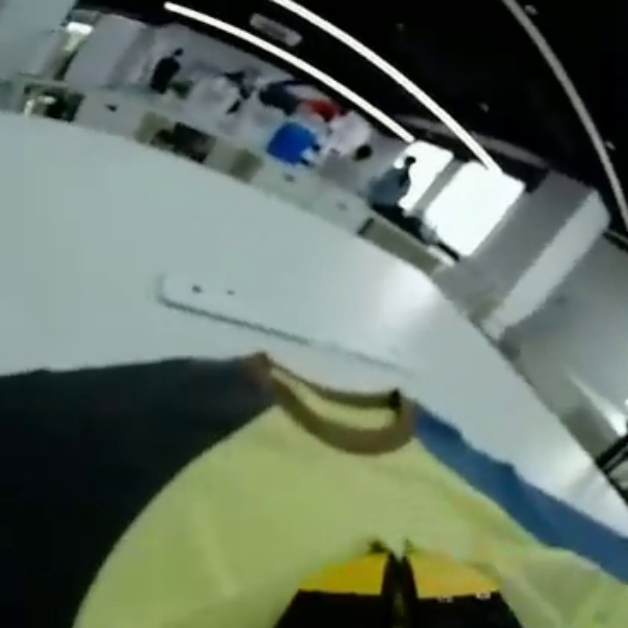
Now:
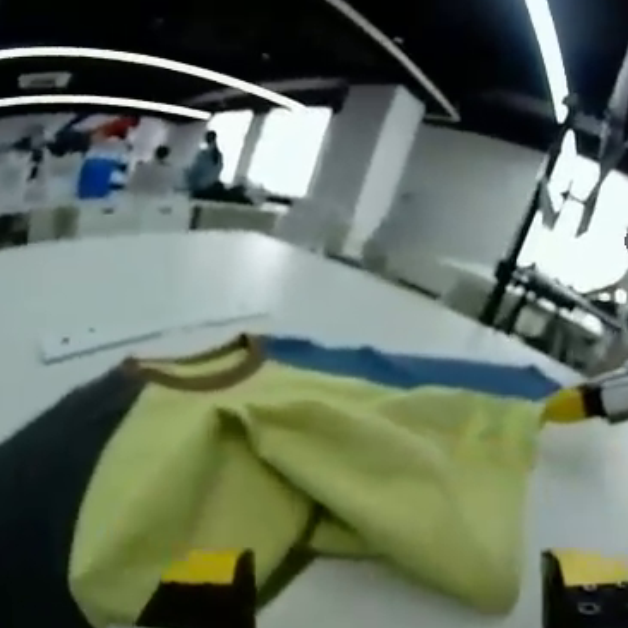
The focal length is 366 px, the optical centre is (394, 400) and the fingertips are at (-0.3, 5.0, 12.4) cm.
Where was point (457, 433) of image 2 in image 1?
[574, 606]
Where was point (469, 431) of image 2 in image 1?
[585, 608]
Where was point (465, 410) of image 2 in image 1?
[590, 587]
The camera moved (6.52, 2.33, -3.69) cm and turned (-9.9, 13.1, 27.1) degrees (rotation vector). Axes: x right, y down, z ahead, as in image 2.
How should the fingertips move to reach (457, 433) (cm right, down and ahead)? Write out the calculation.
In image 1: (574, 606)
Lens distortion: too large to triangulate
Estimated depth ≈ 29.6 cm
Right of the camera = (x − centre x) × depth / focal length = (457 − 394) × 29.6 / 366 = 5.1 cm
Down from the camera = (y − centre y) × depth / focal length = (433 − 400) × 29.6 / 366 = 2.7 cm
Offset = (right, down, depth) − fingertips = (5.1, 2.7, 29.6) − (-0.3, 5.0, 12.4) = (5.4, -2.3, 17.2) cm
Would the fingertips close on that exact spot? no
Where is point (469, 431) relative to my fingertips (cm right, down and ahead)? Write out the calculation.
In image 1: (585, 608)
Lens distortion: too large to triangulate
Estimated depth ≈ 30.0 cm
Right of the camera = (x − centre x) × depth / focal length = (469 − 394) × 30.0 / 366 = 6.1 cm
Down from the camera = (y − centre y) × depth / focal length = (431 − 400) × 30.0 / 366 = 2.5 cm
Offset = (right, down, depth) − fingertips = (6.1, 2.5, 30.0) − (-0.3, 5.0, 12.4) = (6.4, -2.5, 17.6) cm
Would the fingertips close on that exact spot? no
